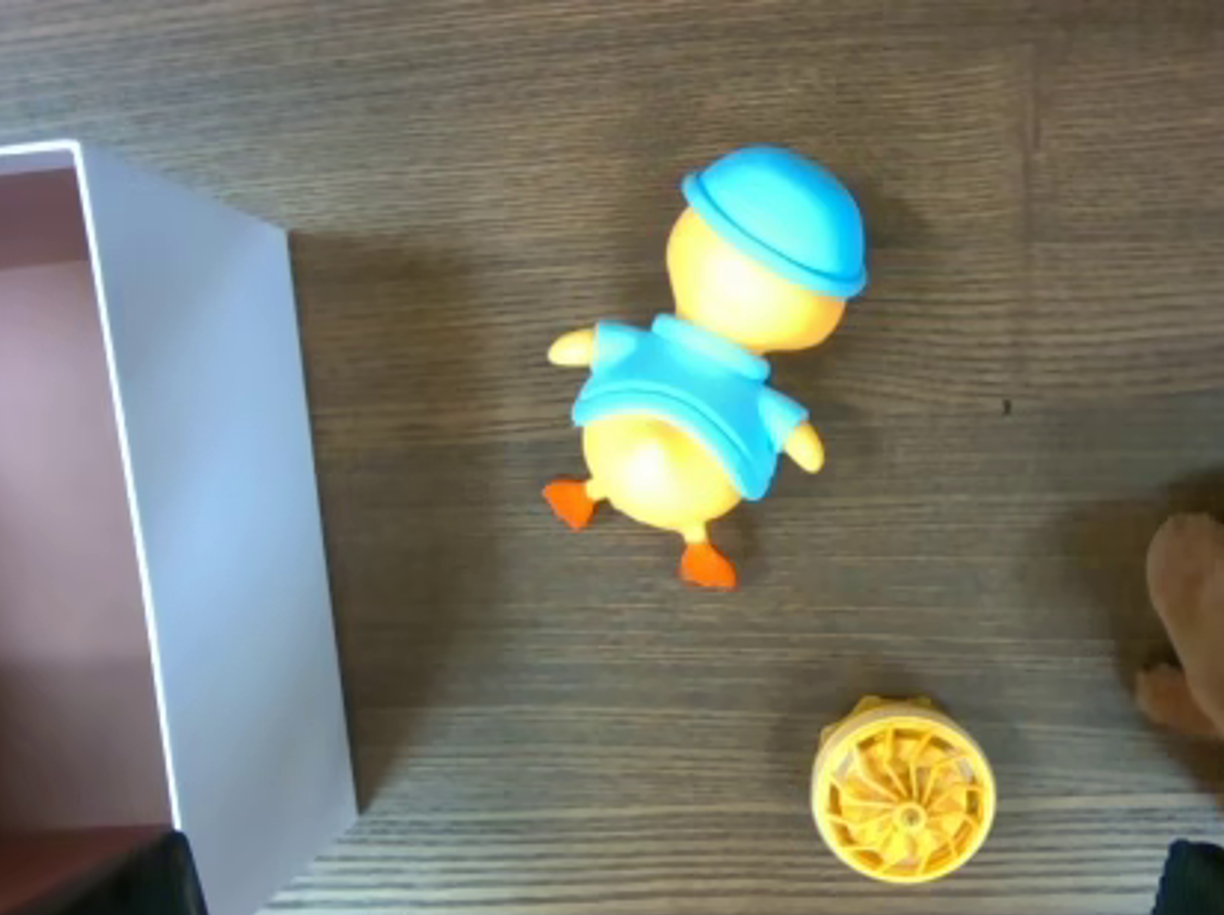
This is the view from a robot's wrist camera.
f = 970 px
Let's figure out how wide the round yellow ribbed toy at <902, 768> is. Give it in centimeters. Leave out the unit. 5.0
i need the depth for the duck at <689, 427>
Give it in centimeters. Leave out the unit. 24.2
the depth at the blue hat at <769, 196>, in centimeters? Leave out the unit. 23.9
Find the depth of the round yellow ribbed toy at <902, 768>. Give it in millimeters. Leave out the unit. 270
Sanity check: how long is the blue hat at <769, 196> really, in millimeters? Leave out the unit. 46
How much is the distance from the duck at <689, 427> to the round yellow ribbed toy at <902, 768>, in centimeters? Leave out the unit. 11.4
